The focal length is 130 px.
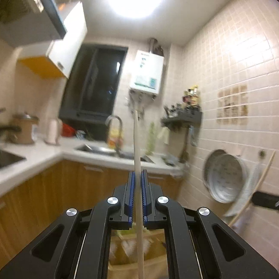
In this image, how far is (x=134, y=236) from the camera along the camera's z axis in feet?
0.71

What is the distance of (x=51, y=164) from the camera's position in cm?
71.8

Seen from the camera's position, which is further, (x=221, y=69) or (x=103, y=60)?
(x=103, y=60)

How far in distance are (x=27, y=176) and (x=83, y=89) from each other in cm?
136.4

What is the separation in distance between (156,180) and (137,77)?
3.728 ft

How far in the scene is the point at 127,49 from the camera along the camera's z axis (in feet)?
4.90

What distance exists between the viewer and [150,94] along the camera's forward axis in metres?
1.54

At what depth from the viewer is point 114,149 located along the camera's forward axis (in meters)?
1.46

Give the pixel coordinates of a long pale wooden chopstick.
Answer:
(137, 139)

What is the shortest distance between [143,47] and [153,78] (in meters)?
0.58

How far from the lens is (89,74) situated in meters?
1.50

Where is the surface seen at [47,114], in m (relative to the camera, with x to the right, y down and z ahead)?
(-0.994, -0.276, 1.157)

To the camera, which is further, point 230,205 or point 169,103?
point 169,103

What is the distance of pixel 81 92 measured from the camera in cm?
150.8

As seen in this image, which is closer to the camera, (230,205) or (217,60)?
(230,205)

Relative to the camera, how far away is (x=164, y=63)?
153.6 centimetres

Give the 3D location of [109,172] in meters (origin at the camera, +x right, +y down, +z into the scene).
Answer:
(-0.229, 0.254, 0.988)

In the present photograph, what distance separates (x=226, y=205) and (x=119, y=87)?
1576 mm
